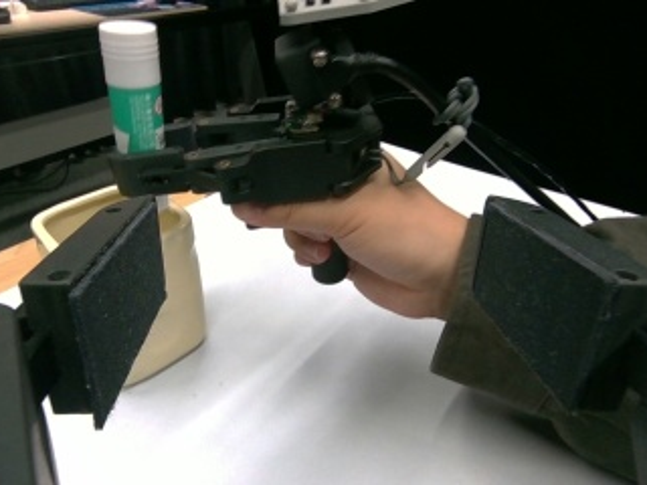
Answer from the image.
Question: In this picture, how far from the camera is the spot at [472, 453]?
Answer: 26.3 centimeters

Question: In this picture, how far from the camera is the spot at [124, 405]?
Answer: 27.8 centimeters

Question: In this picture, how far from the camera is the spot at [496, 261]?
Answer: 10.7 centimeters

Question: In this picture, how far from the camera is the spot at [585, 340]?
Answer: 8.1 centimeters

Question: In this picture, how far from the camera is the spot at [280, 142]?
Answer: 21.6 centimeters

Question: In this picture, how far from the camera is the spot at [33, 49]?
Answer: 93.9 centimeters

